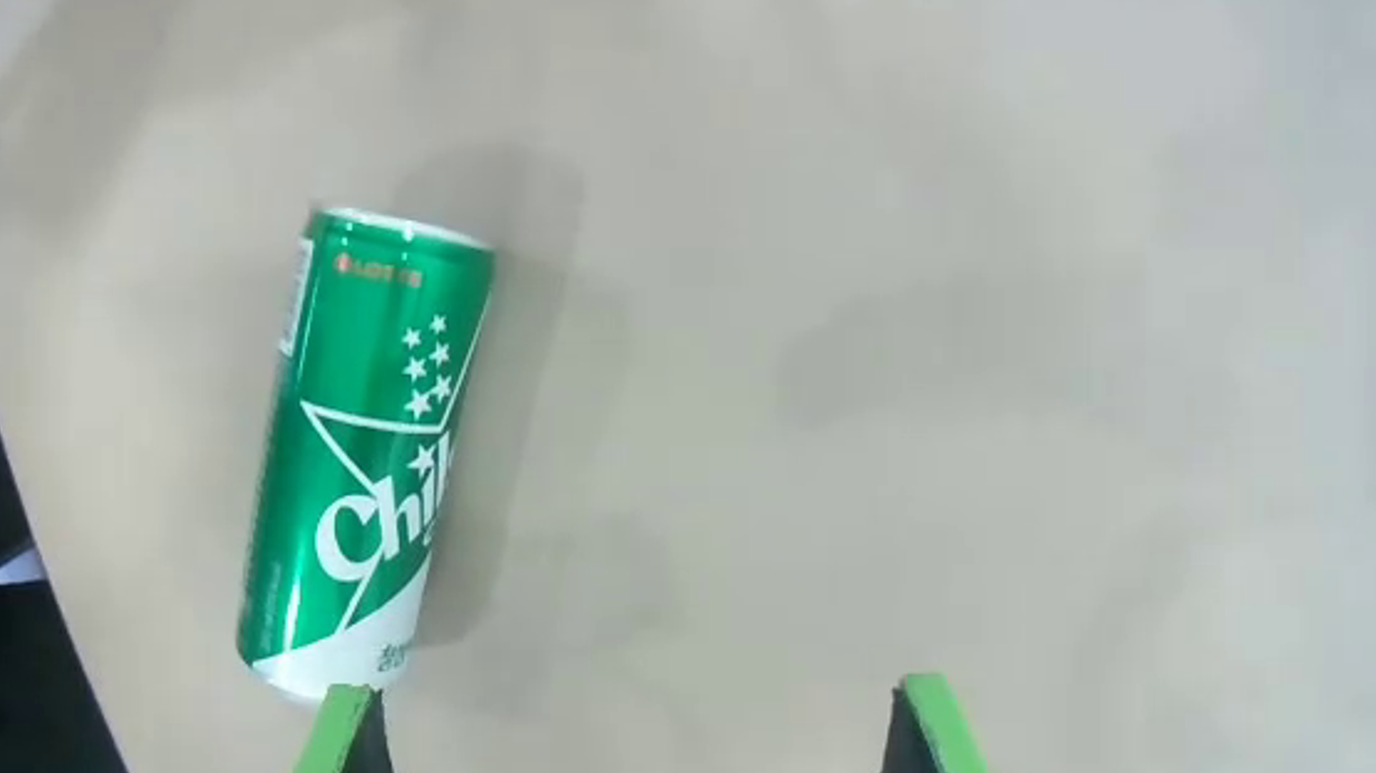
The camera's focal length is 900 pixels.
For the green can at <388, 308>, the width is 5.0 cm.
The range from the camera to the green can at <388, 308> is 21.4 cm.
